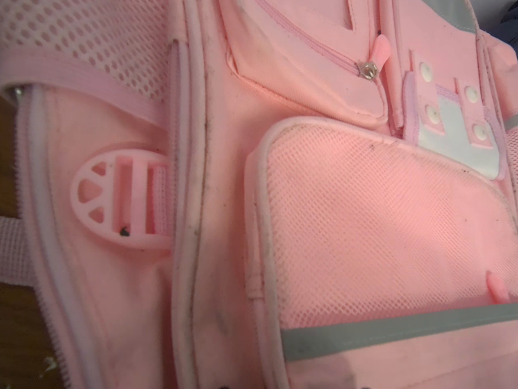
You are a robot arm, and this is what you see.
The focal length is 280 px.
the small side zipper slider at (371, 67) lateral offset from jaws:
right 46 millimeters
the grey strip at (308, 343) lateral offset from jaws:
right 6 millimeters
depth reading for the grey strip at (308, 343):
94 millimeters
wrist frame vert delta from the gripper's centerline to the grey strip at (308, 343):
up 10 millimeters
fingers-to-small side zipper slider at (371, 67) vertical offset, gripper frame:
up 90 millimeters
